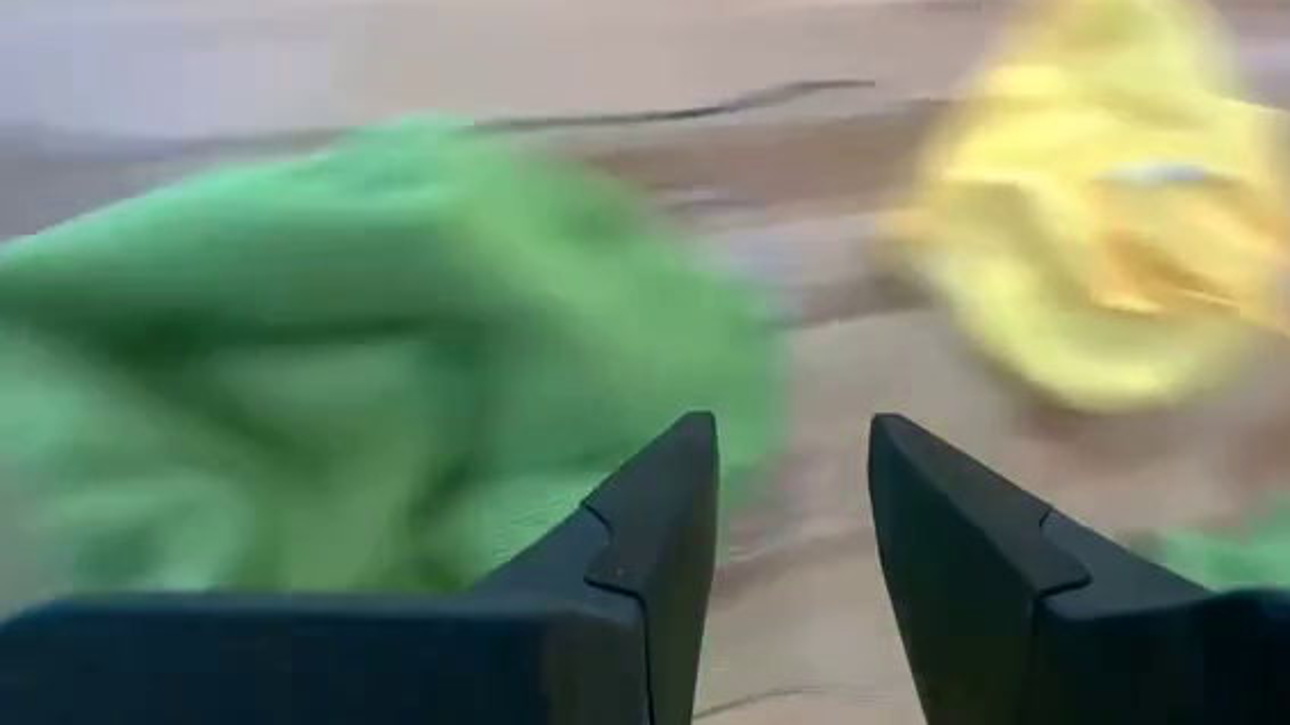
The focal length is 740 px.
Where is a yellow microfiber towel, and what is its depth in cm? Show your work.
Position in the image: (1101, 229)
Opposite edges: (967, 87), (1284, 298)
Size in pixels = √((1284 − 967)² + (298 − 87)²) = 381 px
Actual size ≈ 17.4 cm
Distance = focal length × actual size ÷ size in pixels = 740 × 17.4 ÷ 381 = 33.8 cm
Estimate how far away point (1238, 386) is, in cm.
38.1
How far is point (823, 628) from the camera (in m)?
0.31
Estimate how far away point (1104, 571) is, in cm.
6.3
